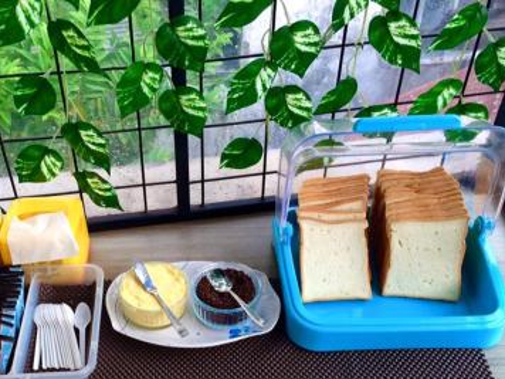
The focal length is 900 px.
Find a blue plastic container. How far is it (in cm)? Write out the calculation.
Pixel: (400, 152)
Edge pixels: (389, 348), (412, 118)
Span in pixels = √((412 - 389)² + (348 - 118)²) = 231 px
True span ≈ 33.0 cm
Distance = focal length × true span / span in pixels = 900 × 33.0 / 231 = 128.6 cm
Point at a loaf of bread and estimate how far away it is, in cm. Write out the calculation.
Pixel: (419, 233)
Edge pixels: (413, 172), (427, 298)
Span in pixels = √((427 - 413)² + (298 - 172)²) = 127 px
True span ≈ 18.4 cm
Distance = focal length × true span / span in pixels = 900 × 18.4 / 127 = 130.4 cm
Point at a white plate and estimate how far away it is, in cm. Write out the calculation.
Pixel: (192, 321)
Edge pixels: (111, 320), (280, 315)
Span in pixels = √((280 - 111)² + (320 - 315)²) = 169 px
True span ≈ 24.2 cm
Distance = focal length × true span / span in pixels = 900 × 24.2 / 169 = 128.9 cm
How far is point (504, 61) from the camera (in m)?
1.314
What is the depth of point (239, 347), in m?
1.281
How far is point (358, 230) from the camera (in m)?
1.302
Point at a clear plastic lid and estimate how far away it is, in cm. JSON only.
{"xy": [400, 152], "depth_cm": 128.8}
